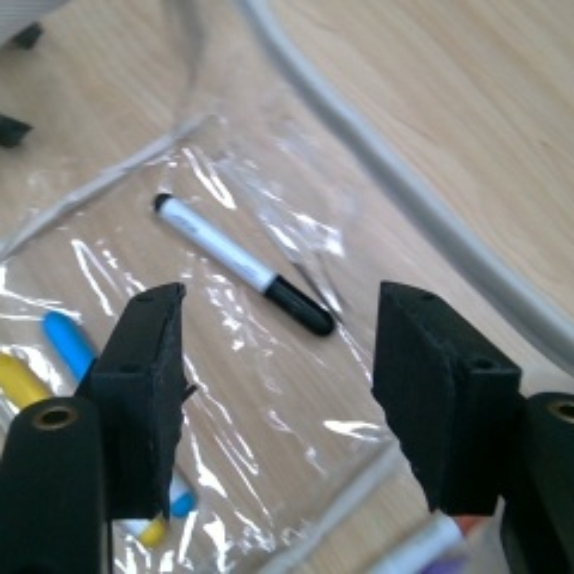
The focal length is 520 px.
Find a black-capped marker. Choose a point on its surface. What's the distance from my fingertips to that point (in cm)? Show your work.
Where the fingertips would meet: at (276, 317), depth ≈ 11.2 cm
Black-capped marker: at (242, 261), depth ≈ 30.9 cm
Ahead = object depth − fingertip depth = 30.9 − 11.2 = 19.7 cm
Right of the fingertips ≈ -0.5 cm
Down from the fingertips ≈ -2.1 cm
Total distance = √(ahead² + right² + down²) = √(19.7² + (-0.5)² + (-2.1)²) = 19.8 cm
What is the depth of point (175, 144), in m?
0.345
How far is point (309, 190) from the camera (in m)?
0.340
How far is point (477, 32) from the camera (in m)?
0.384
